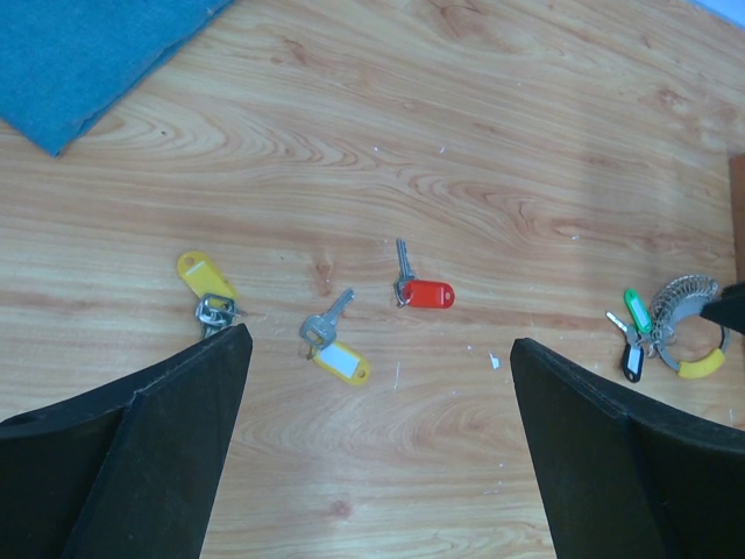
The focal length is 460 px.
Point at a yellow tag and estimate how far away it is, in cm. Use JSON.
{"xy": [198, 270], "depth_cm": 30.8}
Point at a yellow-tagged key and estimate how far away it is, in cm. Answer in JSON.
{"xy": [340, 360], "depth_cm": 33.9}
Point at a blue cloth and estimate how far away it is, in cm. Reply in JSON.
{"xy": [73, 55], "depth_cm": 28.2}
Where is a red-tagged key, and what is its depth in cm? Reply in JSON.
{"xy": [420, 294], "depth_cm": 37.0}
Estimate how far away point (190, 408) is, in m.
0.105
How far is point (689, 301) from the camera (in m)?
0.501
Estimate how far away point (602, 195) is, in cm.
47.7
